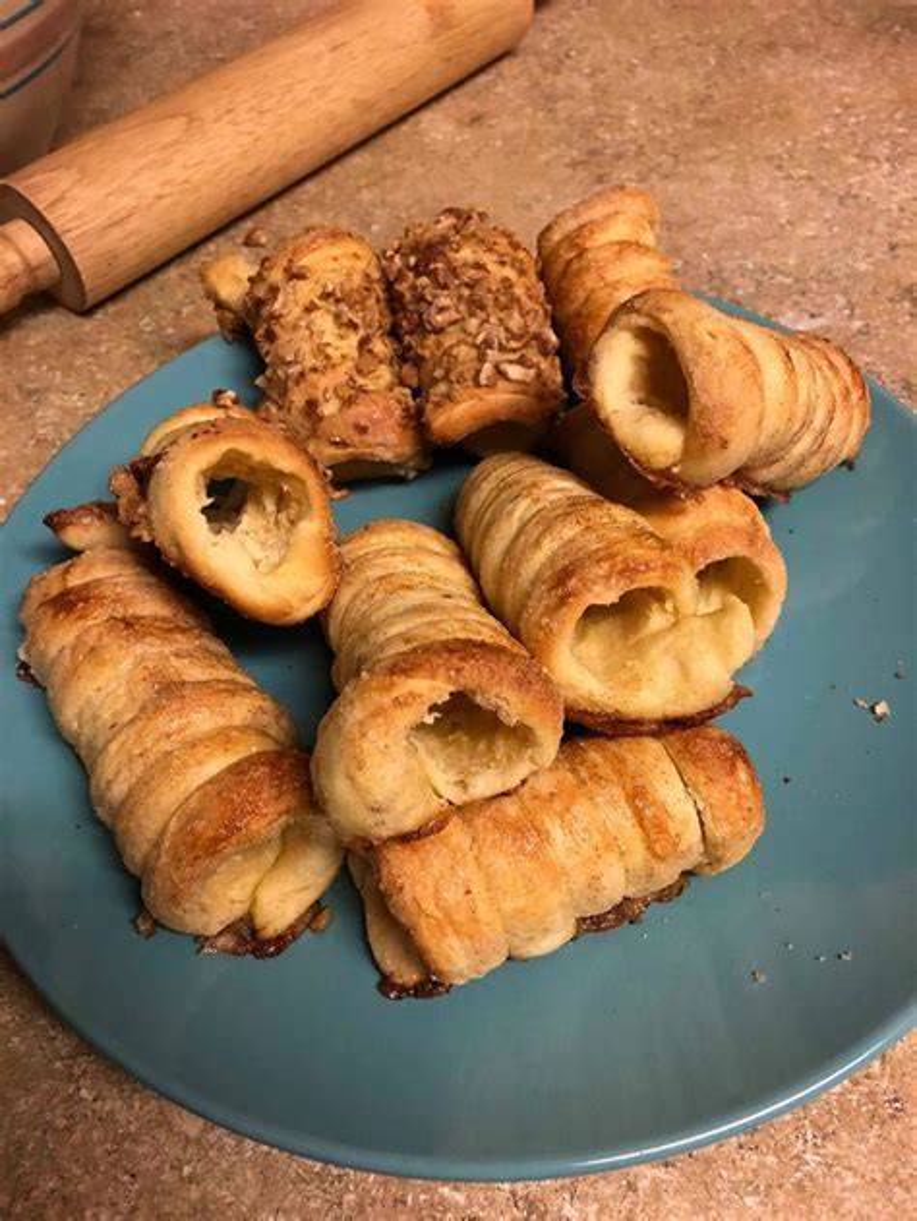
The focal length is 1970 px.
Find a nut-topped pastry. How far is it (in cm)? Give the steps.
Location: (325, 351)
Endpoints: (275, 252), (387, 473)
Size in pixels = √((387 - 275)² + (473 - 252)²) = 248 px
Physical size ≈ 7.1 cm
Depth = focal length × physical size / size in pixels = 1970 × 7.1 / 248 = 56.4 cm
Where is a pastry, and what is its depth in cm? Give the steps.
Location: (560, 854)
Endpoints: (370, 939), (753, 769)
Size in pixels = √((753 - 370)² + (939 - 769)²) = 419 px
Physical size ≈ 9.6 cm
Depth = focal length × physical size / size in pixels = 1970 × 9.6 / 419 = 45.1 cm
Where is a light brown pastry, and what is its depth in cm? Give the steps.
Location: (177, 751)
Endpoints: (68, 562), (289, 937)
Size in pixels = √((289 - 68)² + (937 - 562)²) = 435 px
Physical size ≈ 10.3 cm
Depth = focal length × physical size / size in pixels = 1970 × 10.3 / 435 = 46.6 cm
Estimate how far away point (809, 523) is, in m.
0.560
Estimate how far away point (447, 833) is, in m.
0.445
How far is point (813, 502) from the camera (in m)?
0.564
